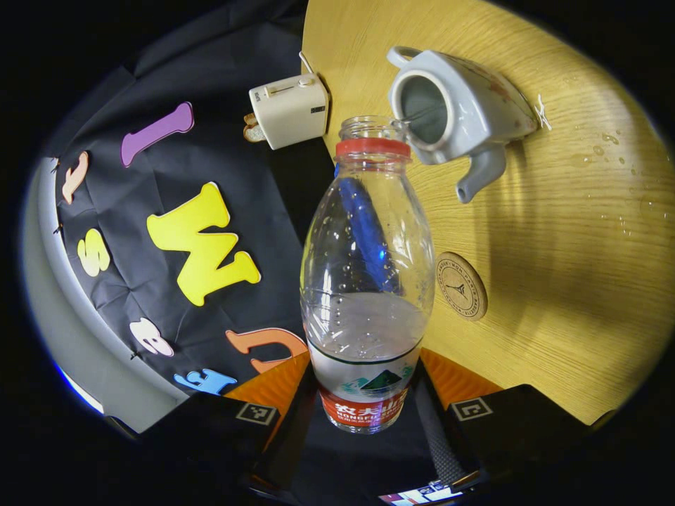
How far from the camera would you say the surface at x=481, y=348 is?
Approx. 0.241 m.
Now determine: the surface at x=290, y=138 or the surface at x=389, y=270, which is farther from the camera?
The surface at x=290, y=138.
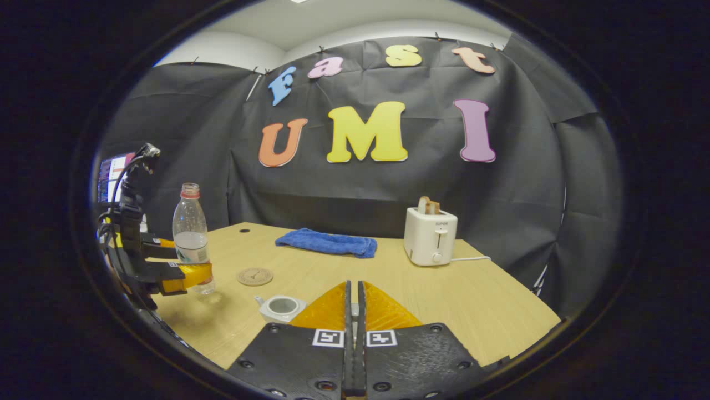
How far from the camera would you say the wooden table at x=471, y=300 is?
Approx. 0.266 m.
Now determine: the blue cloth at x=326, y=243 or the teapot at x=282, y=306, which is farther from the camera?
The blue cloth.
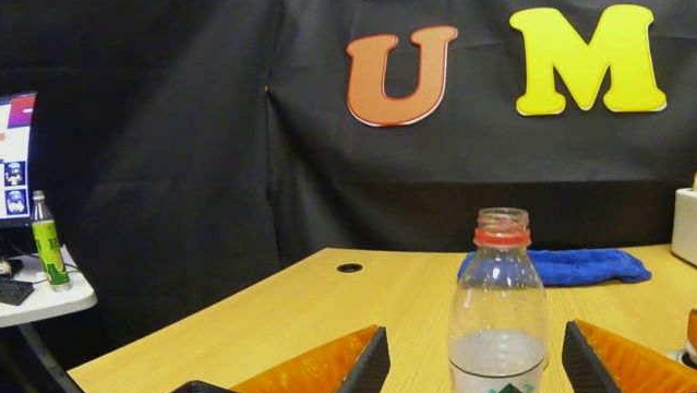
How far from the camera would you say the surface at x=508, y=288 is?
Approx. 0.149 m.
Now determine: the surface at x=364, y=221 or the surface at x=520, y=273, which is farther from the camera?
The surface at x=364, y=221.
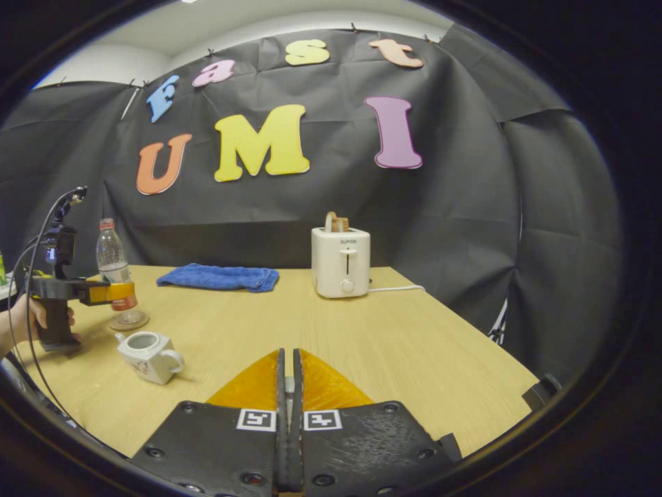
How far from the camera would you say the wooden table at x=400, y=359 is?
Approx. 0.263 m.
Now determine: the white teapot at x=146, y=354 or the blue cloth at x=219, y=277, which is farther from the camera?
The blue cloth.
